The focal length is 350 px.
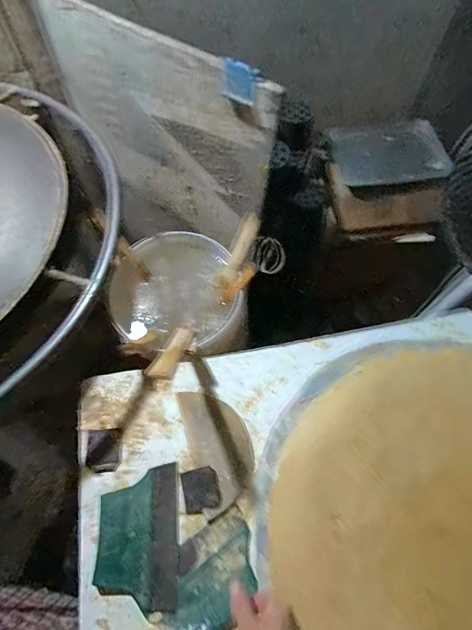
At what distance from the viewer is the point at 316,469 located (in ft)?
1.838

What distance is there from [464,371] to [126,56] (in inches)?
35.81

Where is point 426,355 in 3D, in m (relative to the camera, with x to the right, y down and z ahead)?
(0.350, 0.074, 0.644)

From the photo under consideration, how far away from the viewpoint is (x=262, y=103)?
2.036 feet

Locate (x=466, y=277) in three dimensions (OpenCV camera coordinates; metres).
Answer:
(0.522, -0.085, 0.794)

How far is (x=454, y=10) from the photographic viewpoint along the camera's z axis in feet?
3.087

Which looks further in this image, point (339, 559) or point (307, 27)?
point (307, 27)

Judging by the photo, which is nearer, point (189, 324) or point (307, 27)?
point (189, 324)

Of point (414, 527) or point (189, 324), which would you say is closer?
point (414, 527)

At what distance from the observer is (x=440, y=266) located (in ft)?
3.499

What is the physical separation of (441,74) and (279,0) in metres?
0.530

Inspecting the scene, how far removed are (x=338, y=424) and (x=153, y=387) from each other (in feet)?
1.105

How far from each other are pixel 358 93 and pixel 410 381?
0.936 m

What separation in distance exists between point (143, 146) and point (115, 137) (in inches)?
3.39

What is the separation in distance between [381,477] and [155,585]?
38.2 cm

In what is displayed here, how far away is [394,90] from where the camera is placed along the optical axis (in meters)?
1.078

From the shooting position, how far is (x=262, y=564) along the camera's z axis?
0.507 m

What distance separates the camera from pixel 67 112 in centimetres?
86.4

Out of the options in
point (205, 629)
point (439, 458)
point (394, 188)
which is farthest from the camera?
point (394, 188)

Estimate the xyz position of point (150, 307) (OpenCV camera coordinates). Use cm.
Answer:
(-18.8, -1.7, 76.6)

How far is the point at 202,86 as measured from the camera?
0.663 m

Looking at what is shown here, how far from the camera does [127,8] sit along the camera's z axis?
2.585 feet

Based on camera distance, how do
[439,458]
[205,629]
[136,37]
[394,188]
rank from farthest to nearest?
1. [394,188]
2. [136,37]
3. [439,458]
4. [205,629]
